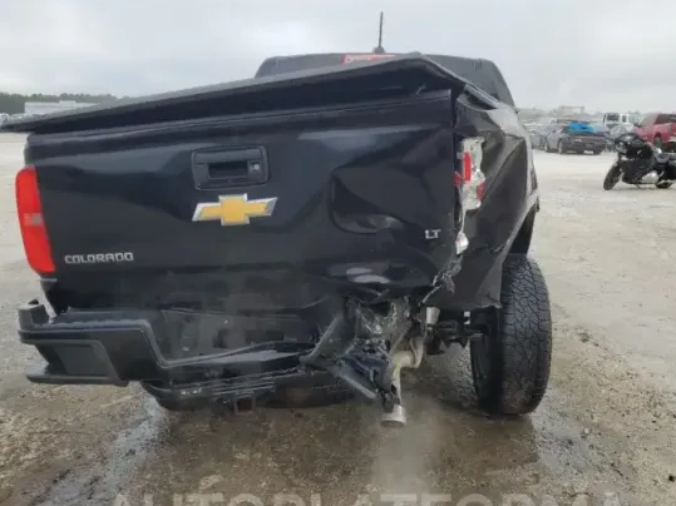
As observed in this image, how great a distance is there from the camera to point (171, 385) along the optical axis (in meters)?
2.59

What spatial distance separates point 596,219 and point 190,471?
8306 mm

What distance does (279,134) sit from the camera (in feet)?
7.96

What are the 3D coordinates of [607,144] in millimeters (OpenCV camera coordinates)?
(11012, -4434, 27908)

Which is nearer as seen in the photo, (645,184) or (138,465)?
(138,465)

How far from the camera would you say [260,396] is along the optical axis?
8.52 ft

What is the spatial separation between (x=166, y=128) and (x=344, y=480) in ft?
5.44

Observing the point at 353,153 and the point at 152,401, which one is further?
the point at 152,401

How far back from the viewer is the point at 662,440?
3277 millimetres

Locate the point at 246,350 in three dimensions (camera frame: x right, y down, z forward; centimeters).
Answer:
(-34, 36, 259)

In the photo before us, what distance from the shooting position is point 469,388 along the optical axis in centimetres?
395

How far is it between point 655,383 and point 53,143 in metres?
3.38

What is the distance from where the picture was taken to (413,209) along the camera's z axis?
2406 mm

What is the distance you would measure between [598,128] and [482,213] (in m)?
27.7

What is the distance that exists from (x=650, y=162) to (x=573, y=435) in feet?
39.3

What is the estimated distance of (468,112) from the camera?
2.43m

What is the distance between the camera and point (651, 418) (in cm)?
350

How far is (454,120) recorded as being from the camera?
2391mm

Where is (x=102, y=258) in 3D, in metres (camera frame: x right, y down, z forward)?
(-0.86, 0.02, 2.58)

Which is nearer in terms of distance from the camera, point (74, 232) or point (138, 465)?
point (74, 232)

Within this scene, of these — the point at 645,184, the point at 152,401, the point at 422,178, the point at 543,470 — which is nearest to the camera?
the point at 422,178

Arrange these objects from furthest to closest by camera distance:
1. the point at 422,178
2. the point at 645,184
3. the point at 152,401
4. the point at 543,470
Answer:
1. the point at 645,184
2. the point at 152,401
3. the point at 543,470
4. the point at 422,178

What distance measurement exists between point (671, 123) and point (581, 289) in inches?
860
